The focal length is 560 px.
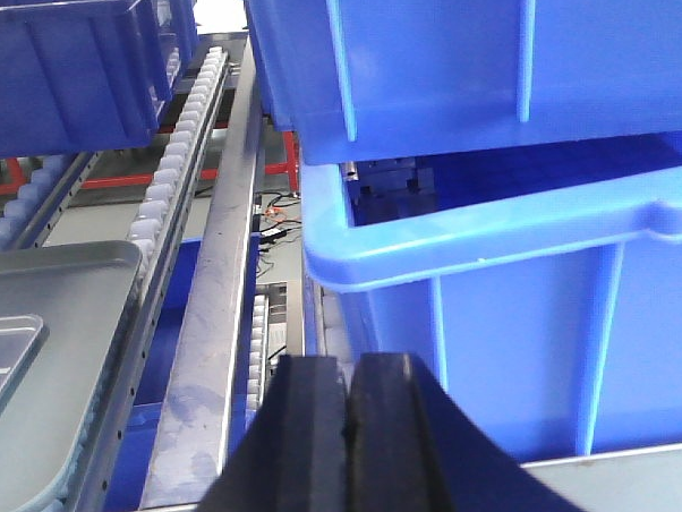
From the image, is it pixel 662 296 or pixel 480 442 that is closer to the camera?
pixel 480 442

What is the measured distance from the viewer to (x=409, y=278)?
202 mm

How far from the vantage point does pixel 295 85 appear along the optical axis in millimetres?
237

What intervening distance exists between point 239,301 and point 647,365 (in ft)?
0.83

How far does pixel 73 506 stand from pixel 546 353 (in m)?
0.26

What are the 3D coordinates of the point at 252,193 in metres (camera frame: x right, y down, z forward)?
(-0.085, -0.060, 0.534)

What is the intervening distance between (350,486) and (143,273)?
17.22 inches

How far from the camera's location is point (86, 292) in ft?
1.47

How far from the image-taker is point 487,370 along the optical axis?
25.1cm

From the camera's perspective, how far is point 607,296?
220 millimetres

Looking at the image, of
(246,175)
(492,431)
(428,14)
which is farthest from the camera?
(246,175)

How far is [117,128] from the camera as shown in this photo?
0.67 m

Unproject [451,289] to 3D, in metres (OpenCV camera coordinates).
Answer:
(0.043, 0.013, 0.221)

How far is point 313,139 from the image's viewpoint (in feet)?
0.82

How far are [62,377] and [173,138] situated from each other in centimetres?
43.5

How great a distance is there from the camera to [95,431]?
0.35 metres

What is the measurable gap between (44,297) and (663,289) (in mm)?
423

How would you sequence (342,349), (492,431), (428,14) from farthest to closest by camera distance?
1. (342,349)
2. (492,431)
3. (428,14)

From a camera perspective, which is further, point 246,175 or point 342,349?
point 246,175

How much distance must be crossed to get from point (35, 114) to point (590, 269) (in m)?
0.64

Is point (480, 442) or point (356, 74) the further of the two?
point (356, 74)

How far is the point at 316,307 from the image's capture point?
1.414 ft

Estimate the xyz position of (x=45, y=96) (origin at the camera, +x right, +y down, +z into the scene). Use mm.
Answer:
(-333, -180, 635)
